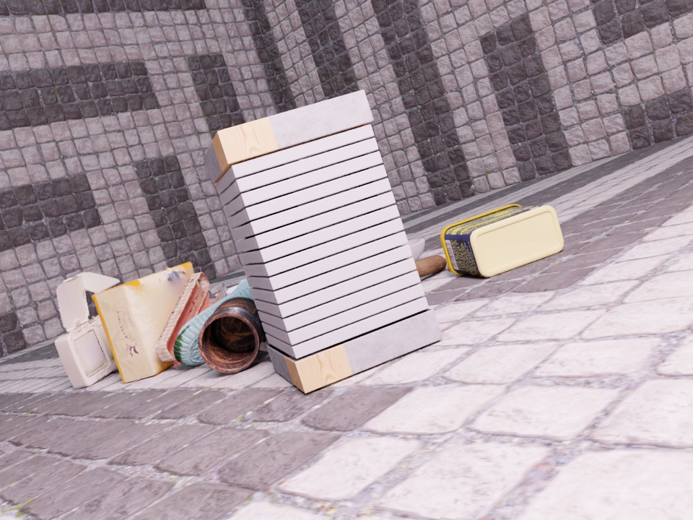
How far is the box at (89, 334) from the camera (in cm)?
113.0
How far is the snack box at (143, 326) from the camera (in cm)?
106.3
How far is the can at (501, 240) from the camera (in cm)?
93.1
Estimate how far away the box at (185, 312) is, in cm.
102.2
